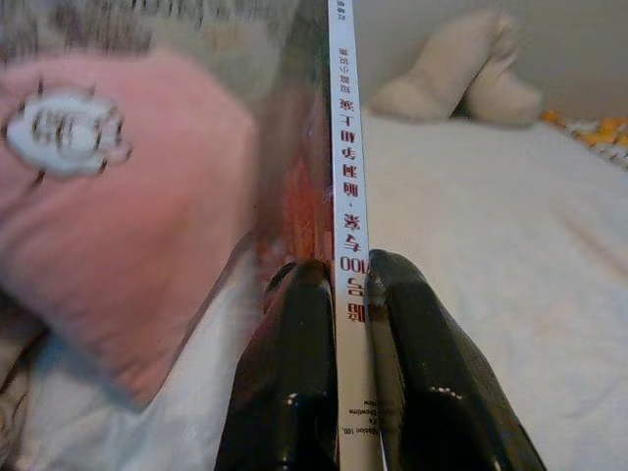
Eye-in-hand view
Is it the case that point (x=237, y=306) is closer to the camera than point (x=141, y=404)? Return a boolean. False
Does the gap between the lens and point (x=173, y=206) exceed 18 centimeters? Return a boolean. True
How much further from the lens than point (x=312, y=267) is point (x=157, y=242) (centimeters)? 21.4
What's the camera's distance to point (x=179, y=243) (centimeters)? 32.1
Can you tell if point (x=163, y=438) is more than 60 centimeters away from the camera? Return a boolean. False
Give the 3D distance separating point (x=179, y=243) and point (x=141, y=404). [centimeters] 12.7
